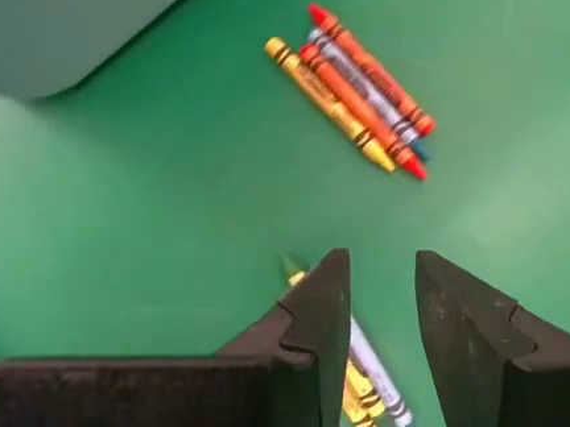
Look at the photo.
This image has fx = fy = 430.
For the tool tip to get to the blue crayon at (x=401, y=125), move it 1.8 centimetres to the right, 1.4 centimetres up and 11.9 centimetres forward.
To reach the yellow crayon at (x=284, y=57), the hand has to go left.
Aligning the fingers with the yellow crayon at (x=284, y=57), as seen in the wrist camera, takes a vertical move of 4.6 centimetres up.
